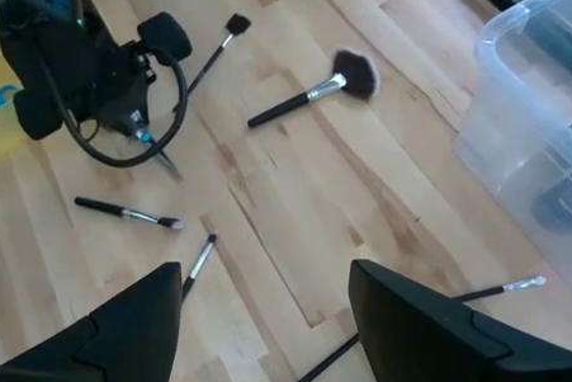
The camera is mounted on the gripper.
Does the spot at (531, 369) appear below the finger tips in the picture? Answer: Yes.
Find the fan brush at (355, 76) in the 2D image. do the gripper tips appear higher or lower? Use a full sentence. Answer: The gripper tips are lower in the 2D image.
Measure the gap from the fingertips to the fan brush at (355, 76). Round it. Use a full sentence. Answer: Measured from the fingertips, the fan brush at (355, 76) is 40 cm away.
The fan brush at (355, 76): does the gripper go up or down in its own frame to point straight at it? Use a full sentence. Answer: In the end effector's frame, the vertical direction toward the fan brush at (355, 76) is up.
